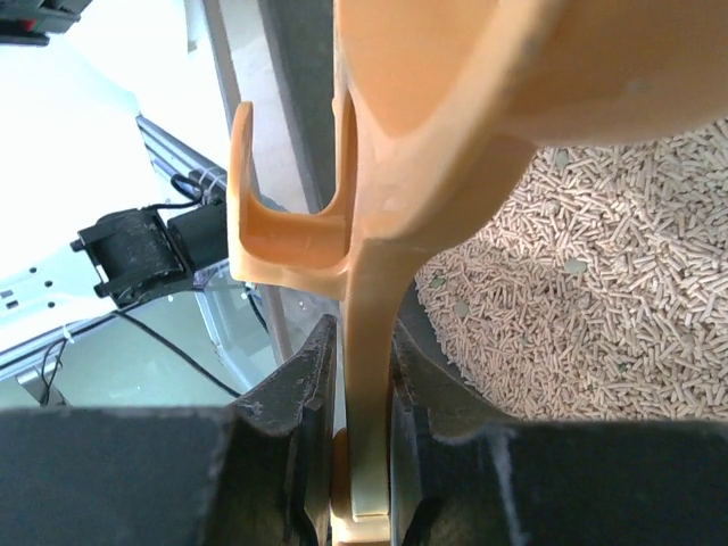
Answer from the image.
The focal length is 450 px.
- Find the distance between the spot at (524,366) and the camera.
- 19.3 centimetres
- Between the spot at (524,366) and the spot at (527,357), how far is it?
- 0.4 centimetres
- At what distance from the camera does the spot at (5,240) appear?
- 63.2 centimetres
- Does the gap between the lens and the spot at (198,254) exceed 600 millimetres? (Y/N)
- N
